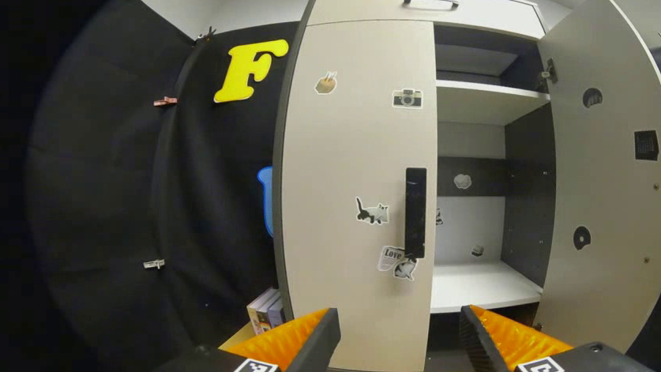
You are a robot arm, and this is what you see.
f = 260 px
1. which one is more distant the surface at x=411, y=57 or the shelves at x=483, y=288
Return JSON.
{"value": "shelves at x=483, y=288"}
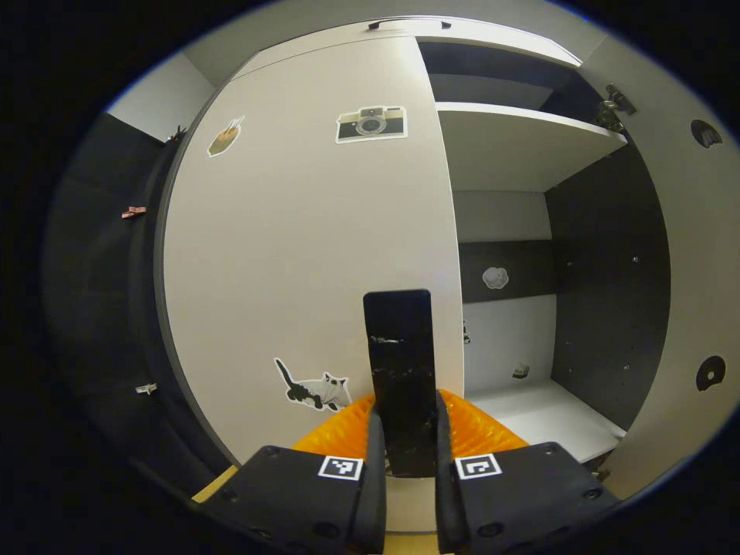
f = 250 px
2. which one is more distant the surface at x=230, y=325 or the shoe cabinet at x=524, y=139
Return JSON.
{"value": "shoe cabinet at x=524, y=139"}
